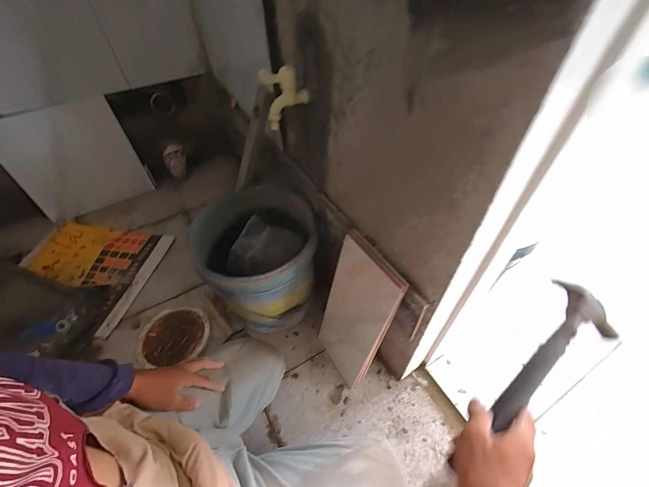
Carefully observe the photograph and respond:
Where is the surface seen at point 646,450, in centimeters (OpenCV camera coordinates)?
(72.4, 46.5, 67.9)

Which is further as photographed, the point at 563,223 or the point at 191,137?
the point at 191,137

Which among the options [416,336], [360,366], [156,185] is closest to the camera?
[416,336]

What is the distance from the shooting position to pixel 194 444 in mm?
441

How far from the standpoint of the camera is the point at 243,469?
488 millimetres

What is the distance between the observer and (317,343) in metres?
0.854

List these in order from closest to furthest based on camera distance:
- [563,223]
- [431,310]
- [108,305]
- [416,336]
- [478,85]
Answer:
[478,85] < [431,310] < [416,336] < [563,223] < [108,305]

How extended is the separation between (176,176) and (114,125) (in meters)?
0.291

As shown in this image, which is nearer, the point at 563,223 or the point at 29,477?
the point at 29,477

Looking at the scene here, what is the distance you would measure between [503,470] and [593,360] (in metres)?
0.711

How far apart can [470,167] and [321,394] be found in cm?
65.6

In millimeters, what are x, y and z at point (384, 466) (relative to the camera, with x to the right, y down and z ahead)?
(106, 396, 536)

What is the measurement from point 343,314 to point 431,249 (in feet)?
1.019

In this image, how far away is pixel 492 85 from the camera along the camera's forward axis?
11.05 inches

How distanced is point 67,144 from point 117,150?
164 millimetres

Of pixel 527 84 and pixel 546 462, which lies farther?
pixel 546 462

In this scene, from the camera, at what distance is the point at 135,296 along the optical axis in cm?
97.8

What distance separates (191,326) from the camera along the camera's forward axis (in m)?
0.890

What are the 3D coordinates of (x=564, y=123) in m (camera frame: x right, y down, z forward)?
(0.235, -0.117, 0.295)

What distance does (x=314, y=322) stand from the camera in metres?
0.906

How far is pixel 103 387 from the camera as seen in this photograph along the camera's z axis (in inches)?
17.86

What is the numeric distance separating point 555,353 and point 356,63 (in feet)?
1.532

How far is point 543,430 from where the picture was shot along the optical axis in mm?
689
